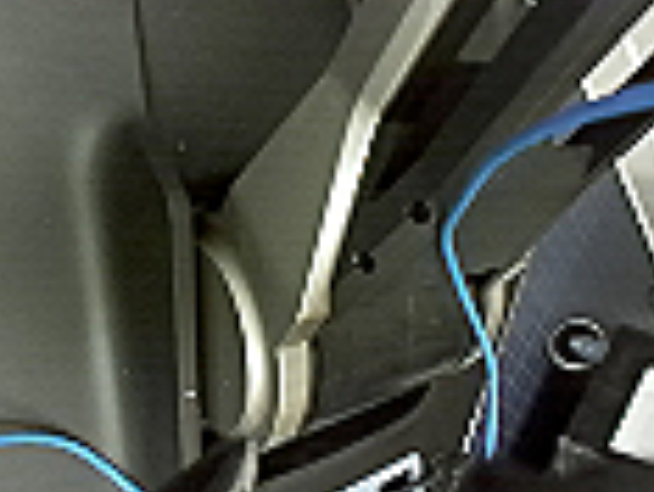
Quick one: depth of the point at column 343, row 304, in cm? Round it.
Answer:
Roughly 21cm from the viewpoint.
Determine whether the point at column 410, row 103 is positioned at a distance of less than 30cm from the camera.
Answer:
yes
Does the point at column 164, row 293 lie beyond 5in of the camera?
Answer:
yes
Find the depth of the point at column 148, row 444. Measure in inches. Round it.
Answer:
I'd estimate 11in.
